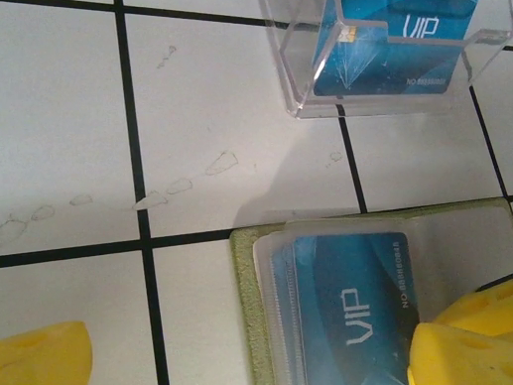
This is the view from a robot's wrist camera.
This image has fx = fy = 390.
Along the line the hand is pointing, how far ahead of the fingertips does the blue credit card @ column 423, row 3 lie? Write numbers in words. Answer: thirteen centimetres
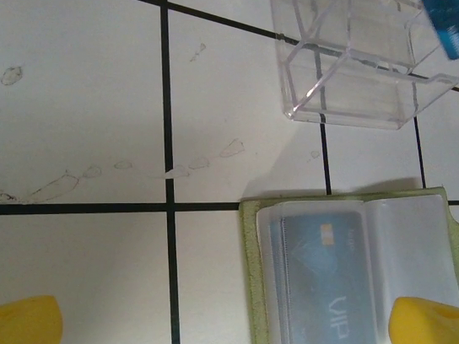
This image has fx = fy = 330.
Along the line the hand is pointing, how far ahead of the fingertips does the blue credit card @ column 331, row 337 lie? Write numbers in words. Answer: five centimetres
